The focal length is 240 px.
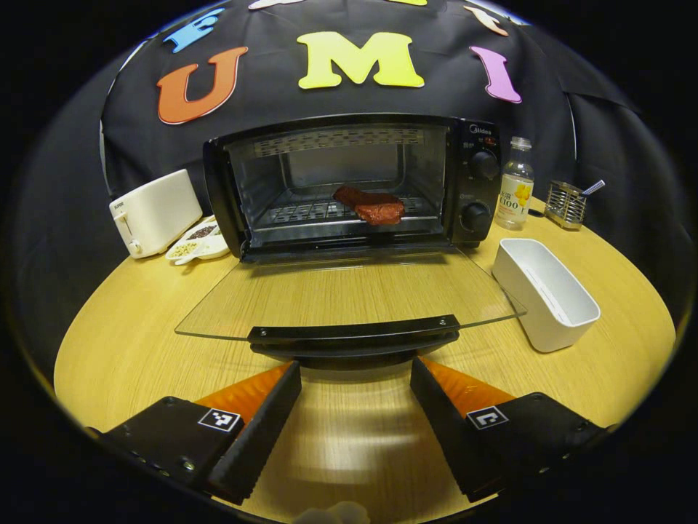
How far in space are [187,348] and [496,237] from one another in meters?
0.44

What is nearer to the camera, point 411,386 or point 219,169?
point 411,386

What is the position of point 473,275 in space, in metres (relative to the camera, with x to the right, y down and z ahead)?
(0.142, 0.017, 0.238)

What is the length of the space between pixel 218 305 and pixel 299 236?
0.13 m

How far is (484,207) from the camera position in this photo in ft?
0.75

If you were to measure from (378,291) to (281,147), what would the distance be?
0.24 metres

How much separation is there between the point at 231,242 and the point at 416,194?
26.6 centimetres

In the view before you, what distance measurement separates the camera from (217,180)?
0.697 feet

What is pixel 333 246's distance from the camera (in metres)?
0.26

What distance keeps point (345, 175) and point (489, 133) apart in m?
0.29

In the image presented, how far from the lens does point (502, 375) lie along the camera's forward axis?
0.424ft

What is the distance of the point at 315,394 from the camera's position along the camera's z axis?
14.0cm

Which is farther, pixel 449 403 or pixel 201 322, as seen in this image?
pixel 201 322

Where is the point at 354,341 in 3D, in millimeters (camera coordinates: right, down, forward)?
(3, 50, 122)

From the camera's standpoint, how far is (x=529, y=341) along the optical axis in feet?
0.49

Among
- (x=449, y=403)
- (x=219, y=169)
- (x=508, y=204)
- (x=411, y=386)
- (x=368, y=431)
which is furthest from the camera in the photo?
(x=508, y=204)

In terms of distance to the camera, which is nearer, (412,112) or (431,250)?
(431,250)

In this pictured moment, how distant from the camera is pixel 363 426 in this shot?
11.5cm

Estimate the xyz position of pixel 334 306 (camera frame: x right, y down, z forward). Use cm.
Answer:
(-1.5, 4.8, 22.1)

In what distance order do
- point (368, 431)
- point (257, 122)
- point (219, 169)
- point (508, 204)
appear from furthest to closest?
point (257, 122), point (508, 204), point (219, 169), point (368, 431)

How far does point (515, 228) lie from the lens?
32.0 cm

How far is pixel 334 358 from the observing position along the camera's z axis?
126 mm

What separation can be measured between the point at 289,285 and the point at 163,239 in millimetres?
319
